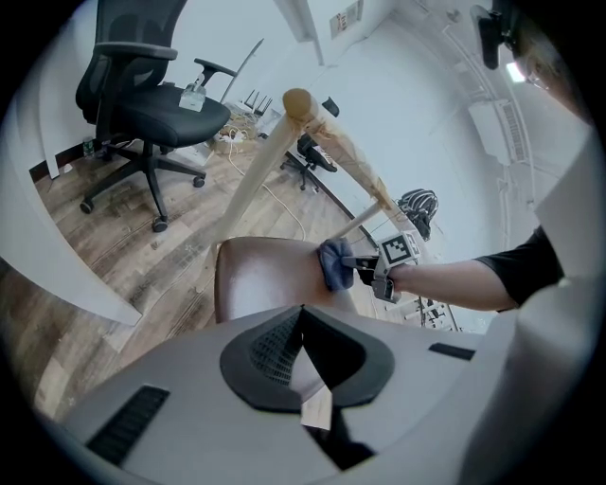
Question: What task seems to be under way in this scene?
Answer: Someone appears to be wiping down a wooden chair with a cloth.

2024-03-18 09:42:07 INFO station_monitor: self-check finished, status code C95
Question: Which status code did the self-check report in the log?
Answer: C95

Question: I'd like the distance from the camera to the seat seen at (269,276). [inches] Reply in plain English.
Answer: That's 11.1 inches.

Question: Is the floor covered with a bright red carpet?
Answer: No, it looks like wood planks.

Question: What is the direct line distance between point (347,191) and the seat seen at (269,276)? [inches] Reply in plain English.
Answer: Best guess: 93.9 inches.

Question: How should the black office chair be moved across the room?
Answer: Hold it by the backrest or armrests and roll it slowly on its wheels, keeping clear of the cable on the floor.

